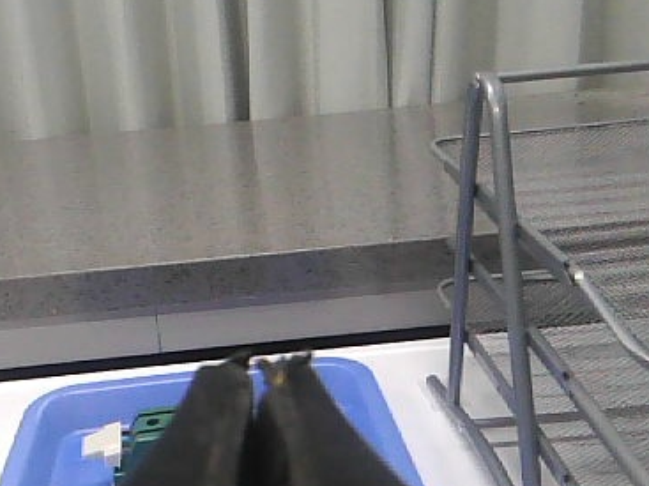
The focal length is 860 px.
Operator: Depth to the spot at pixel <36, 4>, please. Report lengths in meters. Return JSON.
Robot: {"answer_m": 1.155}
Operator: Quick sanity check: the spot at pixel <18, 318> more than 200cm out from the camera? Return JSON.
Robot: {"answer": false}
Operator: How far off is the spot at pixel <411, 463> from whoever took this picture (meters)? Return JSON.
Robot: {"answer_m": 0.555}
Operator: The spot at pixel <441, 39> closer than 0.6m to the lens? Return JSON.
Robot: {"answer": false}
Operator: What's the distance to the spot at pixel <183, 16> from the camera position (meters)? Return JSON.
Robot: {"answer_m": 1.206}
